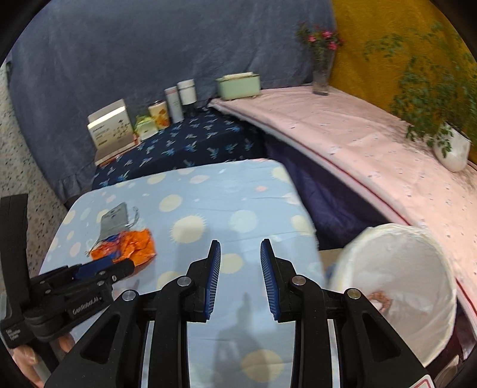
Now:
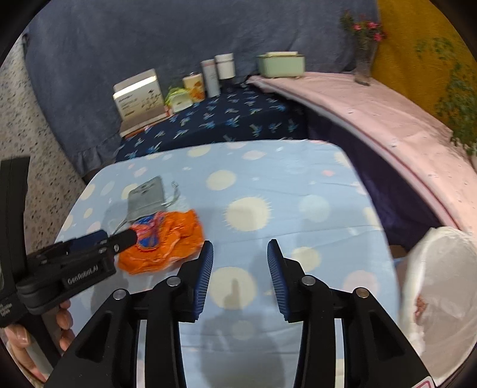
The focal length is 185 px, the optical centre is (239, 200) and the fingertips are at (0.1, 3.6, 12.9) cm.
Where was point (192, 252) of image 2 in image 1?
[145, 260]
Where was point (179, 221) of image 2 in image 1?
[136, 238]
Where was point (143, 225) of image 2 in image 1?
[111, 242]
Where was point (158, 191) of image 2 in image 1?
[123, 215]
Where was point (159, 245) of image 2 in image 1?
[120, 256]
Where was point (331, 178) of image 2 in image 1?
[263, 193]
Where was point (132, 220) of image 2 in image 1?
[103, 239]
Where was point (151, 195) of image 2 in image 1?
[118, 218]
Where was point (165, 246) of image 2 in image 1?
[123, 256]
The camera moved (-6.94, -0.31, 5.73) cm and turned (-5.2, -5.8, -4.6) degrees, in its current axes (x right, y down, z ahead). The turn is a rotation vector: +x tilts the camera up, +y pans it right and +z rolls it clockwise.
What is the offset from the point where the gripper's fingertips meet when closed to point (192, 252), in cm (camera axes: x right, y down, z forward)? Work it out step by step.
Match in image 1: (145, 260)
Lens distortion: too large to triangulate
Depth ≈ 20.7 cm
Right of the camera ≈ -5.6 cm
Down from the camera ≈ 6.1 cm
Offset = (right, down, depth) − fingertips = (-5.6, 6.1, 20.7) − (0.1, 3.6, 12.9) = (-5.7, 2.5, 7.8) cm
Between the fingers? no
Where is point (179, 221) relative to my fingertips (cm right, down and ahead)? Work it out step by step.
Match in image 1: (136, 238)
Lens distortion: too large to triangulate
Depth ≈ 23.6 cm
Right of the camera ≈ -8.1 cm
Down from the camera ≈ 2.8 cm
Offset = (right, down, depth) − fingertips = (-8.1, 2.8, 23.6) − (0.1, 3.6, 12.9) = (-8.2, -0.8, 10.7) cm
Between the fingers? no
